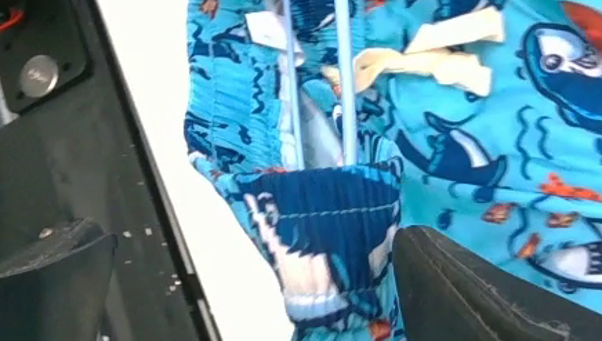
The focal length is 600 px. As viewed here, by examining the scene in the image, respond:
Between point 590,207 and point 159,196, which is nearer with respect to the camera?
point 590,207

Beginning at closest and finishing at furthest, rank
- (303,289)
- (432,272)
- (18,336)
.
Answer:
(18,336), (432,272), (303,289)

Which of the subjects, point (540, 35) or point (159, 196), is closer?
point (540, 35)

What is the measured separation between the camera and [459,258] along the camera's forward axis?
0.382 ft

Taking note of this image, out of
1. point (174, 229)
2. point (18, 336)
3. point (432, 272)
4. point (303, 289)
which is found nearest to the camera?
point (18, 336)

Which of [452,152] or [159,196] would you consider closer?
[452,152]

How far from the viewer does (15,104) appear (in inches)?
15.72

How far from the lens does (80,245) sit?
0.122m

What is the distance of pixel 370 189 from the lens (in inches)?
5.71

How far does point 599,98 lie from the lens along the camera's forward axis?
0.944ft

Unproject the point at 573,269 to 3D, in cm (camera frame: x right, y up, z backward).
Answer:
(12.4, -4.5, -28.0)

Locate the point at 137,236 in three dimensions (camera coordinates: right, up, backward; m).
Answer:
(-0.100, -0.040, -0.360)

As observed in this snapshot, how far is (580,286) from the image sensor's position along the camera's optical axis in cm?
27.6

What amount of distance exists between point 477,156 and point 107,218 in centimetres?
22.2

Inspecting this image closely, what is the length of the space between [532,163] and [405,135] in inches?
2.45

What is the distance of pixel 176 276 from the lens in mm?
348

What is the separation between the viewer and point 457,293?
0.106 meters

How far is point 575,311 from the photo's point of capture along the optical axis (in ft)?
0.302

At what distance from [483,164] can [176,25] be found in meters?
0.208

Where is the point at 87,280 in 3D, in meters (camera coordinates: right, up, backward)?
(-0.047, -0.024, -0.128)

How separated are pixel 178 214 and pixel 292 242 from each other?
22.5 cm

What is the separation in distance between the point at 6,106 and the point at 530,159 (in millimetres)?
337

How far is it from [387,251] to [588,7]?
0.677 feet
